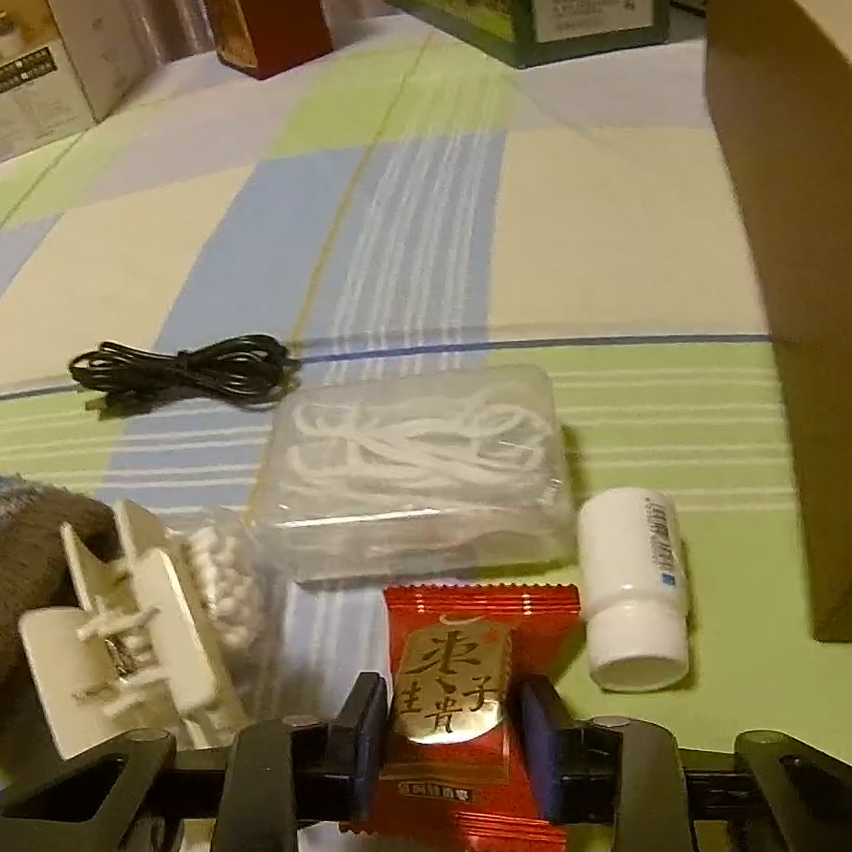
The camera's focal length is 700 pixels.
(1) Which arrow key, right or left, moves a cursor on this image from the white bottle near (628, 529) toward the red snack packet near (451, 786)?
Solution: left
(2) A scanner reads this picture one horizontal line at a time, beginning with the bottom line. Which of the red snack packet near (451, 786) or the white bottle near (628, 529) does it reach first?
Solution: the red snack packet
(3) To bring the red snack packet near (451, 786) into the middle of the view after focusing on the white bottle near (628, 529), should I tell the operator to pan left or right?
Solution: left
